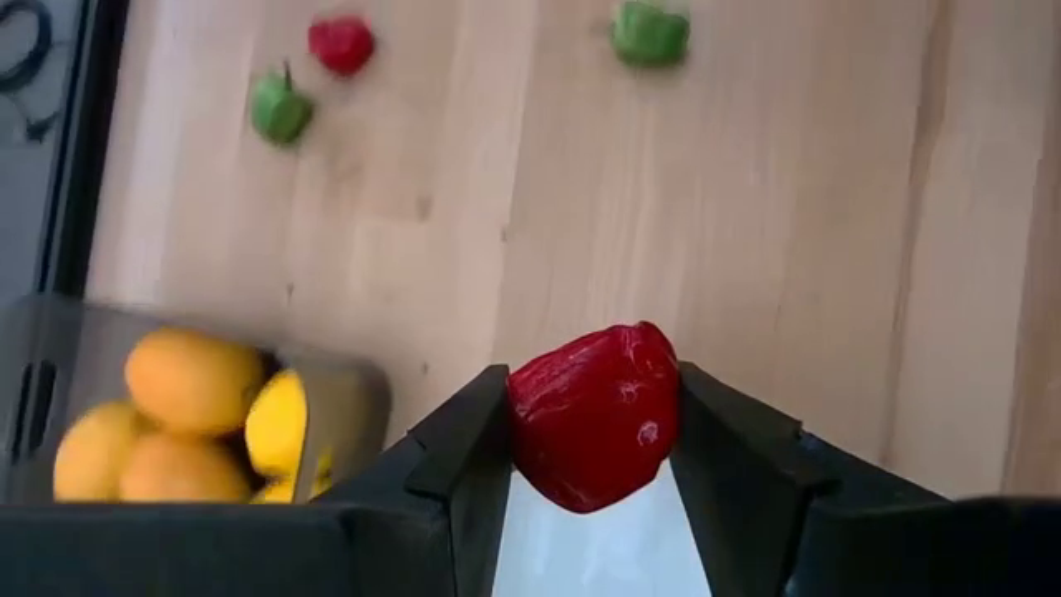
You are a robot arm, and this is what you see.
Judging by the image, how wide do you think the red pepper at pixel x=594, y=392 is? 3.3 centimetres
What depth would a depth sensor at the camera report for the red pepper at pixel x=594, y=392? 9.3 centimetres
